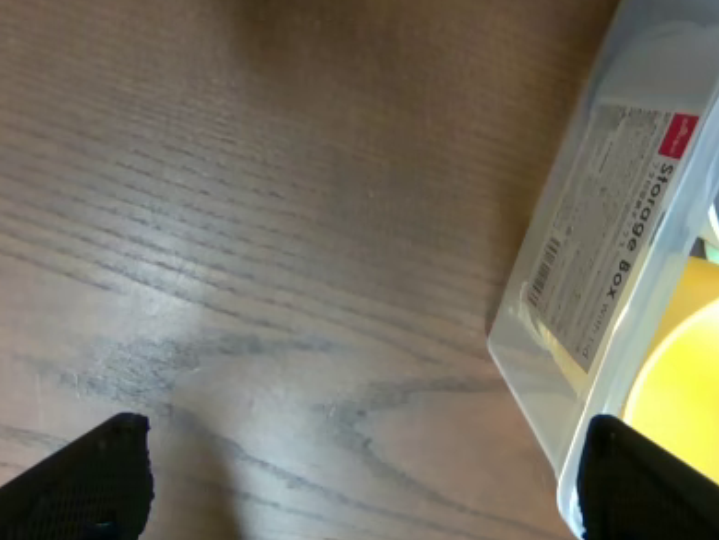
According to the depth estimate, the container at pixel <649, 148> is 17.4 centimetres from the camera.
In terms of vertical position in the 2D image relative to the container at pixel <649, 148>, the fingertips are further down.
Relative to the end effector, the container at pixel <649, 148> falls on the right.
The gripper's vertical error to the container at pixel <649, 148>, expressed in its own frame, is 1.8 centimetres up.
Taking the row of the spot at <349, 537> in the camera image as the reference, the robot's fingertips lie above it.
